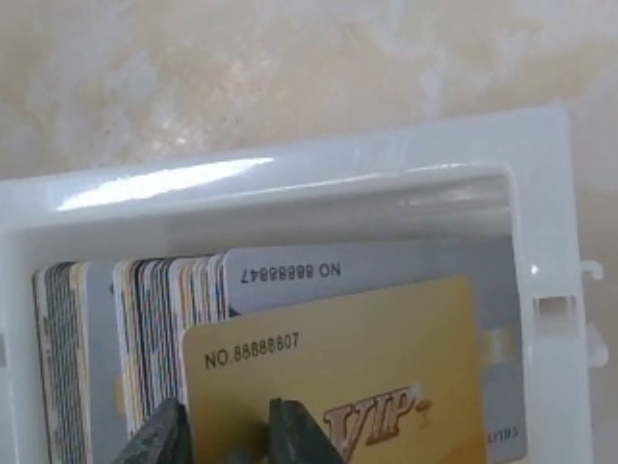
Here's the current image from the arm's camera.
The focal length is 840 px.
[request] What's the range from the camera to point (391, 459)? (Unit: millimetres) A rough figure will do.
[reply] 157 millimetres
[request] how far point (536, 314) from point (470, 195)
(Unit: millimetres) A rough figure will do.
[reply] 25 millimetres
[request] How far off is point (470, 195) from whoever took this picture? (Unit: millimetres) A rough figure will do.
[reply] 157 millimetres
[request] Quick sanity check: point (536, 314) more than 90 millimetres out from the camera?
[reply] yes
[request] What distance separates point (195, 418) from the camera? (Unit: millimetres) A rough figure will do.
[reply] 127 millimetres
